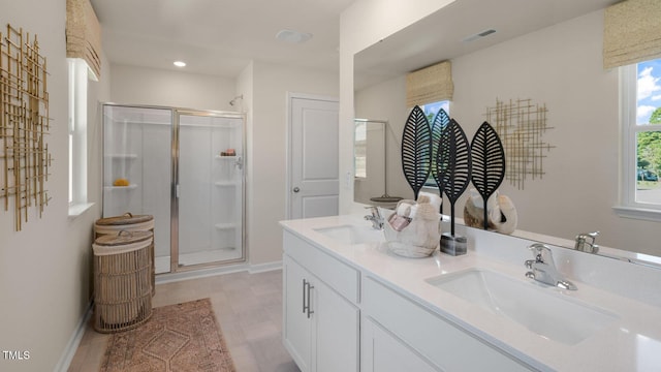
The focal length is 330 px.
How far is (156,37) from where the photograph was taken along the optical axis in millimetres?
3123

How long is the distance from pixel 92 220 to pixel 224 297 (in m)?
1.34

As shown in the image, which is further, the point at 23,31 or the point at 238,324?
the point at 238,324

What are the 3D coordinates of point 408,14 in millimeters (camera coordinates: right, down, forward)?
(445, -976, 1898)

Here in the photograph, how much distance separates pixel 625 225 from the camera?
1029mm

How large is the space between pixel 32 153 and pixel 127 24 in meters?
1.86

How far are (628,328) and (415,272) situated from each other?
569mm

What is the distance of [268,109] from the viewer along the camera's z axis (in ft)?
12.7

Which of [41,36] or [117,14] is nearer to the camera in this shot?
[41,36]

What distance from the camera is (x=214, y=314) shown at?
2.76 m

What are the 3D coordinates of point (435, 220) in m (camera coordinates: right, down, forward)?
(0.44, 0.14, 1.39)

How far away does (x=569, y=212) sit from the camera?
1.17 m

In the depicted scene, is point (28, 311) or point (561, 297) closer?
point (561, 297)

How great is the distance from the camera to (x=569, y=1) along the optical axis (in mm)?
1122

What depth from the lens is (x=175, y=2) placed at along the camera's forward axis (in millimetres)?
2451

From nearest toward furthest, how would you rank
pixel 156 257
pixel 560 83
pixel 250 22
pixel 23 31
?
pixel 560 83 < pixel 23 31 < pixel 250 22 < pixel 156 257

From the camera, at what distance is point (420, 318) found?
0.97 m

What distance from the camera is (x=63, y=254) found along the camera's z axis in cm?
201

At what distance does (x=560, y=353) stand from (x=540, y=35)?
108 cm

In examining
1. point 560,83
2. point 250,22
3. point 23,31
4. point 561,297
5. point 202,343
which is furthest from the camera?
point 250,22

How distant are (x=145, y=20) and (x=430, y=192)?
2.68 metres

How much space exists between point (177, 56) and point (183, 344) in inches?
116

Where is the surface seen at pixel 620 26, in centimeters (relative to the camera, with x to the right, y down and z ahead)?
(88, -48, 101)
